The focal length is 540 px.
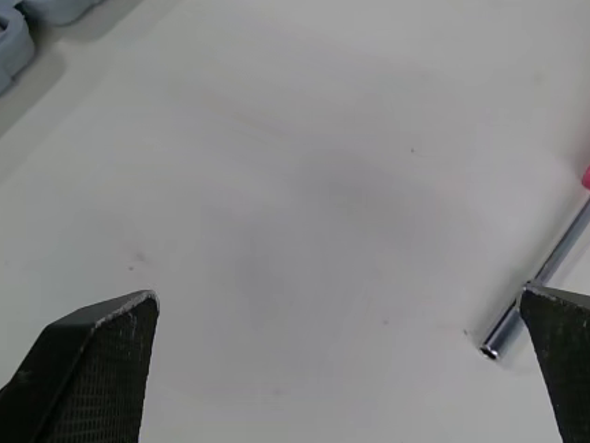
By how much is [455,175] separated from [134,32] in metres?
0.181

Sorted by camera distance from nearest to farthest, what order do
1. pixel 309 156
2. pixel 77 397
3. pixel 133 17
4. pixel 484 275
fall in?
pixel 77 397 → pixel 484 275 → pixel 309 156 → pixel 133 17

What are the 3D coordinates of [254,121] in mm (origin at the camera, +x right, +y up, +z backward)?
(-19, 46, -252)

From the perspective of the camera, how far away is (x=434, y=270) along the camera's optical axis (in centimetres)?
20.8

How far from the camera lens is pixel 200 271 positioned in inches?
8.44

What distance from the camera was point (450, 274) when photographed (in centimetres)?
20.7

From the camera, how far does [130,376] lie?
84 millimetres

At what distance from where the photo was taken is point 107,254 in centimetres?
22.2

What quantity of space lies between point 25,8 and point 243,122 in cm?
13.6

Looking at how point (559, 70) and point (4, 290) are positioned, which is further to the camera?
point (559, 70)

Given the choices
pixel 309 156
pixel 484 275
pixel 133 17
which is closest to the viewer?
pixel 484 275

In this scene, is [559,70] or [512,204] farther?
[559,70]

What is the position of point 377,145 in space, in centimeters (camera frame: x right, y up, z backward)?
(3.6, 3.3, -24.0)

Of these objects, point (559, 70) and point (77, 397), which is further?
point (559, 70)

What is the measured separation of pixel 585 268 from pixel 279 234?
0.395ft

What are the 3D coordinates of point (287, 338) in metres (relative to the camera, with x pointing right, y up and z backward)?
(-0.003, -0.044, -0.198)

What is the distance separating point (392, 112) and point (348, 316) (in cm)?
10.0

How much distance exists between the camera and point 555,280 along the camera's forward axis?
0.203 meters

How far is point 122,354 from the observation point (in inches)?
3.21

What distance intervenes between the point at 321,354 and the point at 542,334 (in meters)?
0.110

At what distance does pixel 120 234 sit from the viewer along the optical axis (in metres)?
0.226

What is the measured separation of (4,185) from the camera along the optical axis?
0.243 meters

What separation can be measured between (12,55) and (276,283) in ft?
0.585
